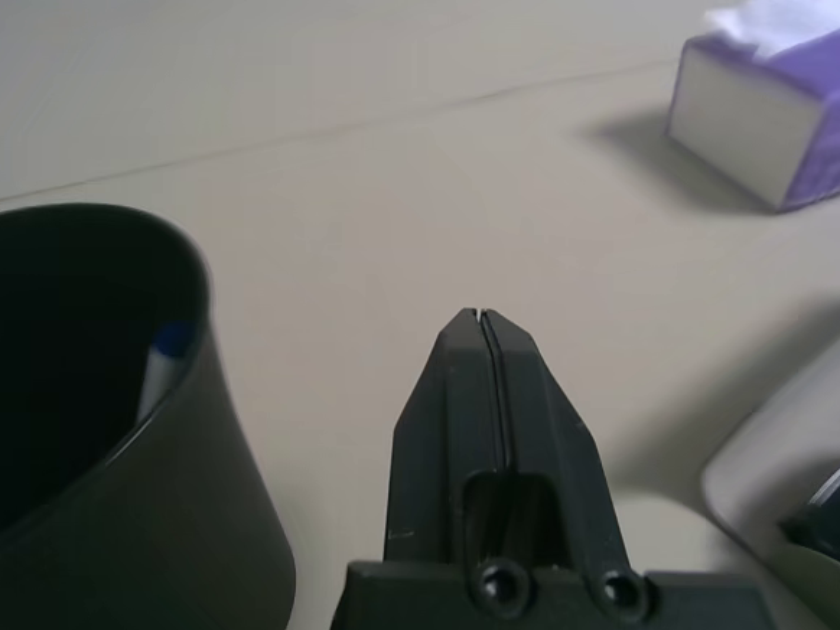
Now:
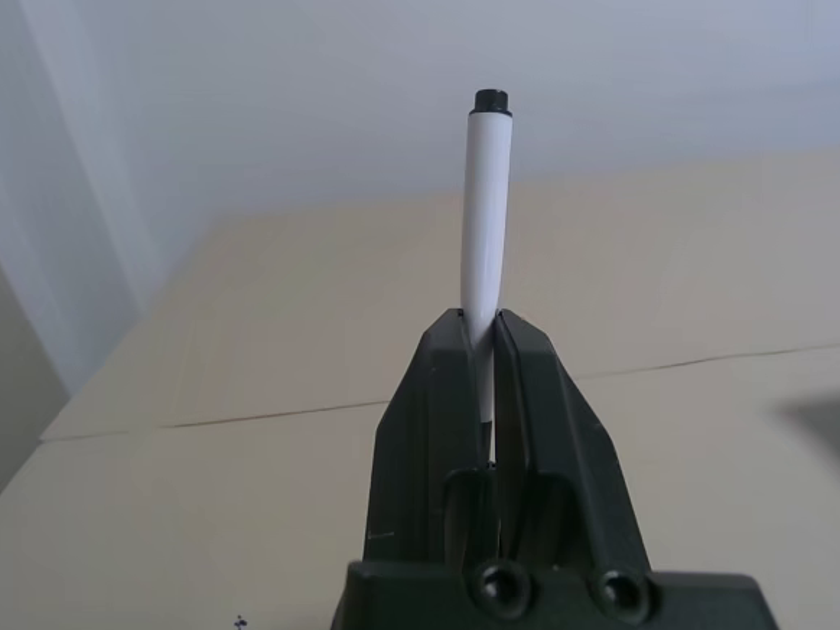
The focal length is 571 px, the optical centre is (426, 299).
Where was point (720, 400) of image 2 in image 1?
[529, 132]
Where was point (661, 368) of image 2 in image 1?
[465, 108]
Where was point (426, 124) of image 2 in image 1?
out of view
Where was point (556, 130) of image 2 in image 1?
out of view
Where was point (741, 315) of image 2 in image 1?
[559, 50]
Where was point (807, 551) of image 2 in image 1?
[610, 266]
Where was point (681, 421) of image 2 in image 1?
[483, 158]
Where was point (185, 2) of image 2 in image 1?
out of view
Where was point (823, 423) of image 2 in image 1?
[637, 142]
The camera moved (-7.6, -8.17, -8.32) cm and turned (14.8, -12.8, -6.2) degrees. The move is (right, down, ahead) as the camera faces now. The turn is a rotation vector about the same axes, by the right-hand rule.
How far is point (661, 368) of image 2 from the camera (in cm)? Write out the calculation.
Same point in image 1: (465, 108)
Lens distortion: small
Without the rotation = (465, 108) rotated by (-14.8, 12.8, 6.2) degrees = (605, 270)
Parallax in y = 270 - 368 = -98 px
Pixels from centre = 270 - 299 = -29 px
Depth = (focal length * move down - pixels from centre * move ahead) / parallax = (571 * (-8.17) - (-29) * (-8.32)) / (-98) = (-4665.07 - 241.28) / (-98) = -4906.35 / (-98) = 50.1 cm
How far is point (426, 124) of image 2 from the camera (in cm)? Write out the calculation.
Same point in image 1: out of view, so can't triangulate
Estimated depth ≈ 102.3 cm
